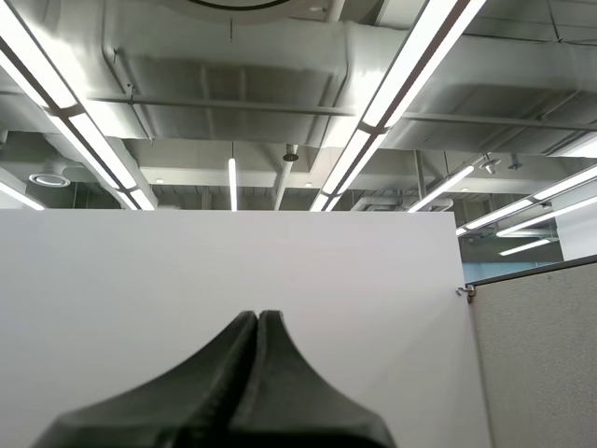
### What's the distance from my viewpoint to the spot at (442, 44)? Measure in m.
1.48

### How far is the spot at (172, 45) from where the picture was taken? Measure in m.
1.78

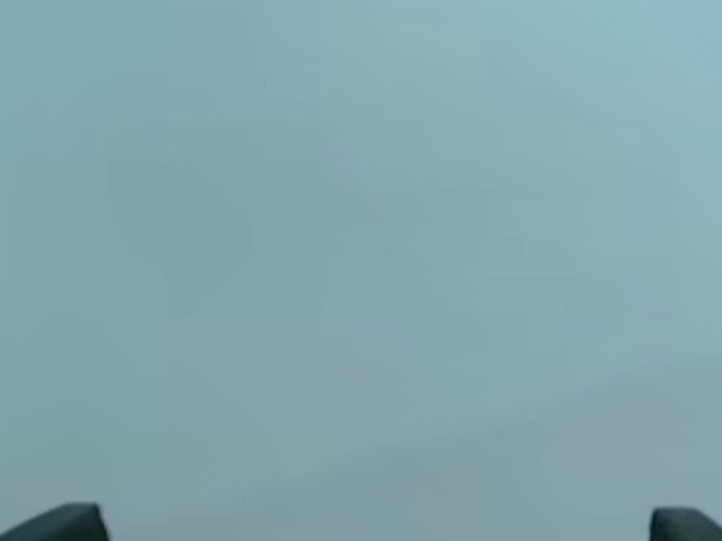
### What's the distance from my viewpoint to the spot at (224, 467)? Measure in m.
0.41

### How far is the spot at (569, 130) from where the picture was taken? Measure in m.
0.31

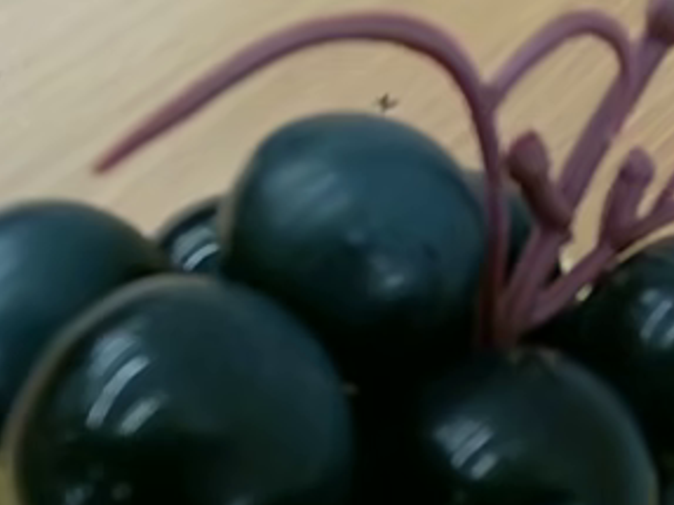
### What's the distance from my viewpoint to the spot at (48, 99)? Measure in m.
0.23

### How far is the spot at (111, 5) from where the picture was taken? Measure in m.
0.24

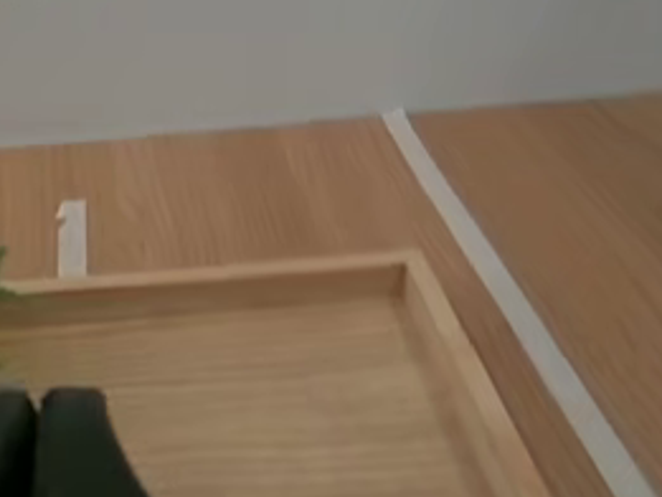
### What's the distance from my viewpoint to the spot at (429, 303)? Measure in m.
0.35

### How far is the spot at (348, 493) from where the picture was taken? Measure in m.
0.30

